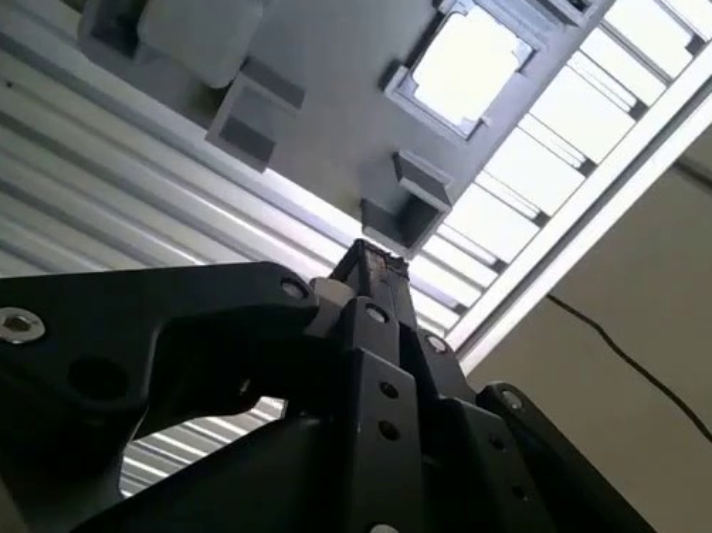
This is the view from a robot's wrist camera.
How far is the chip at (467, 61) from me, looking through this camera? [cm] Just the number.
28.4
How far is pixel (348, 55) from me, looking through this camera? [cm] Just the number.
29.5
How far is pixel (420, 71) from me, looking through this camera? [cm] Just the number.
28.6
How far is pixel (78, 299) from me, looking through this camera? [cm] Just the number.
7.9
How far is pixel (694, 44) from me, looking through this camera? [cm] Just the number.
30.3
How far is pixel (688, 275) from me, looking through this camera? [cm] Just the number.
131.2
